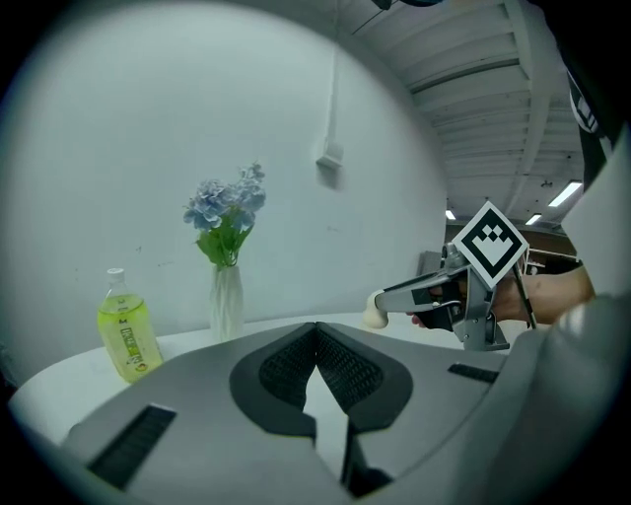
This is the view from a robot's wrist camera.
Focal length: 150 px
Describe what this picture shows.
A gripper's jaws are in front of a white table with a bottle of yellow-green liquid and a white vase of blue flowers, while a hand on the right holds another device with a black and white marker on it.
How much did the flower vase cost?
Can't tell from the photo.
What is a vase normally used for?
It is used to hold and display flowers.
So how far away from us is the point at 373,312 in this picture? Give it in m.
0.188
